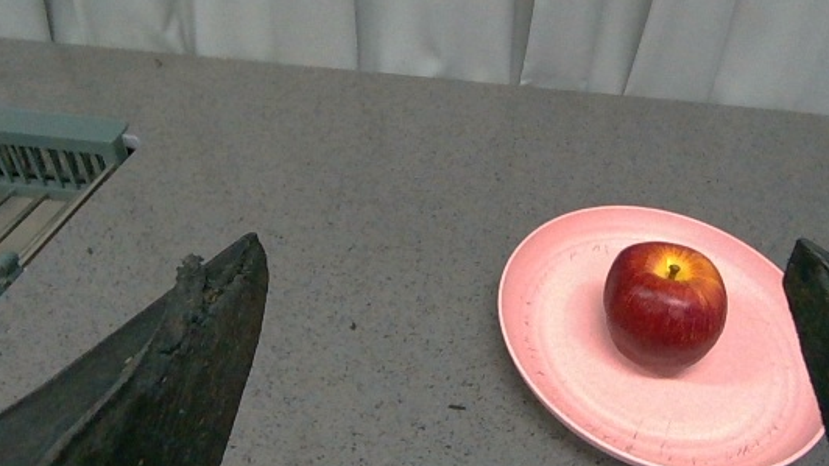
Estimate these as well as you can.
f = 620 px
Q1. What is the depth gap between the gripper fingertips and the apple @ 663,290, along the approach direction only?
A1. Approx. 8.3 inches

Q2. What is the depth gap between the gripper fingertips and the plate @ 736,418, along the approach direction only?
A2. Approx. 6.9 inches

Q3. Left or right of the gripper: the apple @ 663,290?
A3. Right

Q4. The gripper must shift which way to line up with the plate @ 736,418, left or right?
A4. Right

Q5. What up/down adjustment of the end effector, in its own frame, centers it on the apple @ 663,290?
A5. Down by 8.1 inches

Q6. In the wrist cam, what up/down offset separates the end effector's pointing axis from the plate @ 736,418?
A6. Down by 11.1 inches

